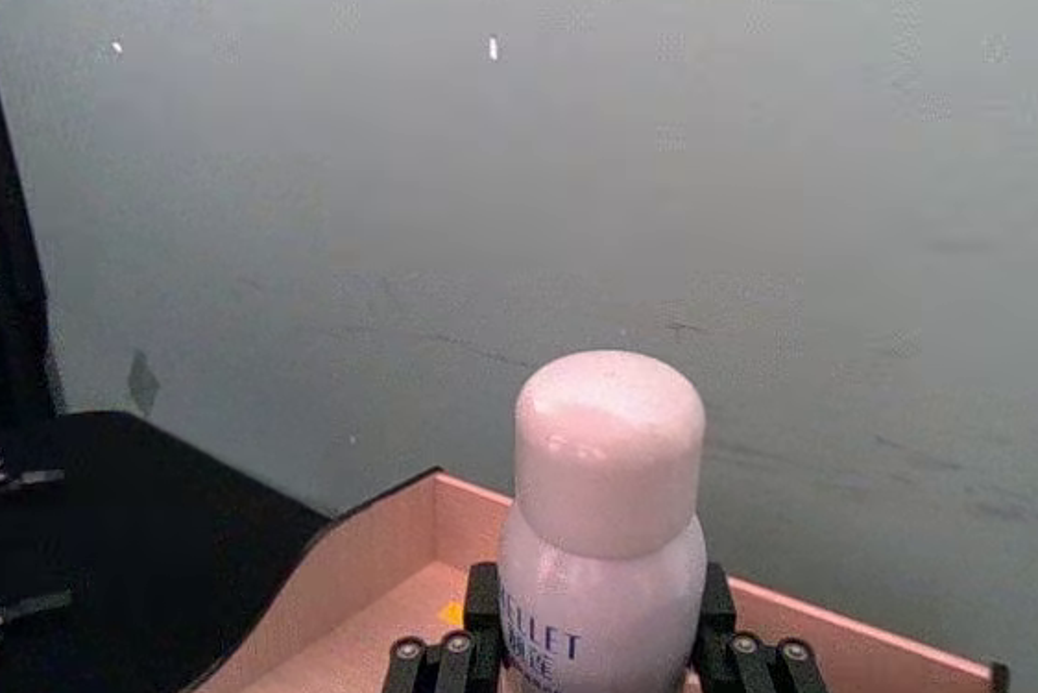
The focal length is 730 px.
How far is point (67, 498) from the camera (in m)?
0.620
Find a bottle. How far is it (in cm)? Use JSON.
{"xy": [601, 560], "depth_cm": 12.4}
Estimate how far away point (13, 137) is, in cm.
79.7
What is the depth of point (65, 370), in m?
0.876
